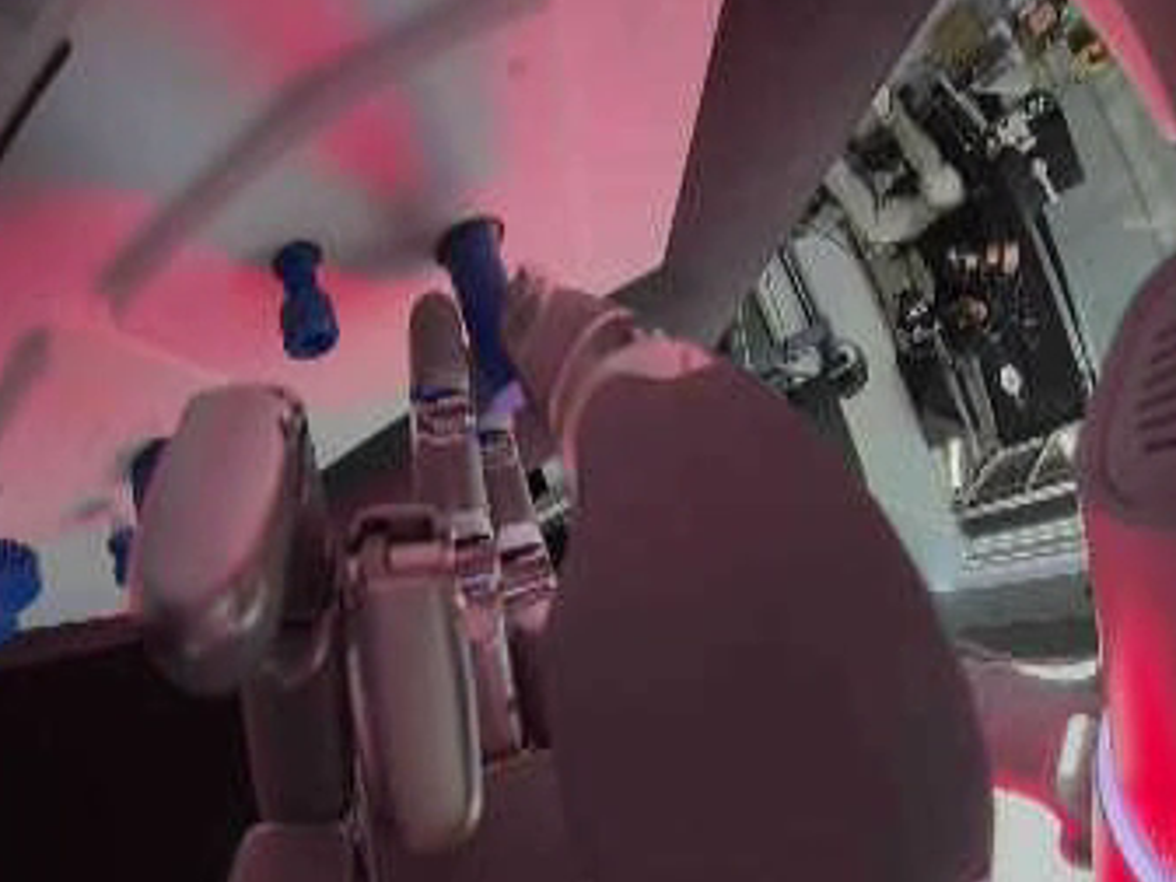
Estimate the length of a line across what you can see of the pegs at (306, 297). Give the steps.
Actual size ≈ 2.3 cm
Edge pixels: (300, 241), (313, 360)
Apparent size = √((313 - 300)² + (360 - 241)²) = 120 px
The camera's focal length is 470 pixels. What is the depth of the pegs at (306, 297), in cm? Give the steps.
Depth = focal length · actual size / apparent size = 470 · 2.3 / 120 = 9.0 cm
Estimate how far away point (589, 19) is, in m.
0.087
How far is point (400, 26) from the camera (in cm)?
6.5
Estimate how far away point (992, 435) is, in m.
2.294
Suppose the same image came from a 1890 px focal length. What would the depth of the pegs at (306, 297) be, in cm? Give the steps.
Depth = focal length · actual size / apparent size = 1890 · 2.3 / 120 = 36.2 cm
